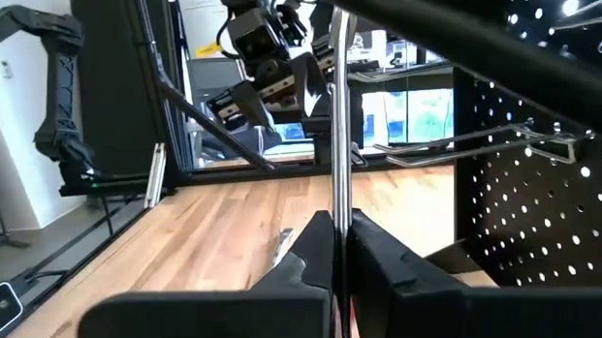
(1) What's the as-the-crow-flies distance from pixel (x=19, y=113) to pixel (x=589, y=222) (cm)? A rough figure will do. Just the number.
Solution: 309
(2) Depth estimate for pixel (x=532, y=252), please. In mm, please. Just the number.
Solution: 260
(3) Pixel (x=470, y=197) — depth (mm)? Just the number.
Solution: 344
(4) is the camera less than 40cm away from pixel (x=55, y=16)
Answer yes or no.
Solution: no
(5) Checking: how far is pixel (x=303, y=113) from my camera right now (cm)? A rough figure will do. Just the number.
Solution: 35
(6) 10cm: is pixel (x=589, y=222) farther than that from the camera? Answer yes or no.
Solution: yes
